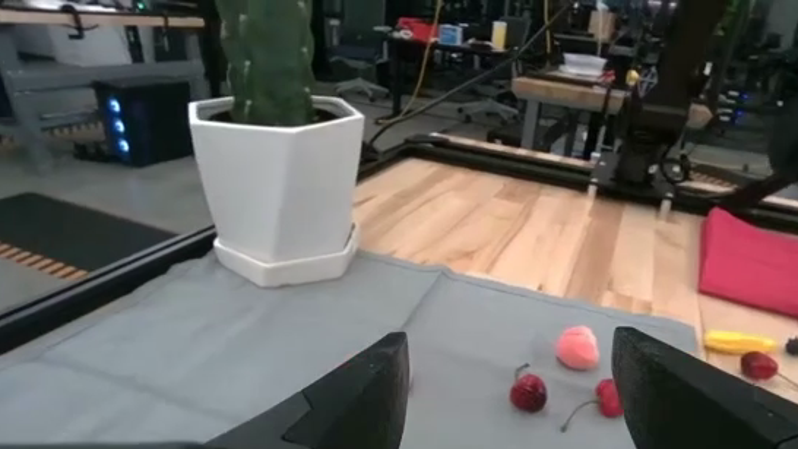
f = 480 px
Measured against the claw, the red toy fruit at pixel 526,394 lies right.
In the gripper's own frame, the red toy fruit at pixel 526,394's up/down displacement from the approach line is 12 centimetres down.
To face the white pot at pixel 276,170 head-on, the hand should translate 15 centimetres left and 0 centimetres up.
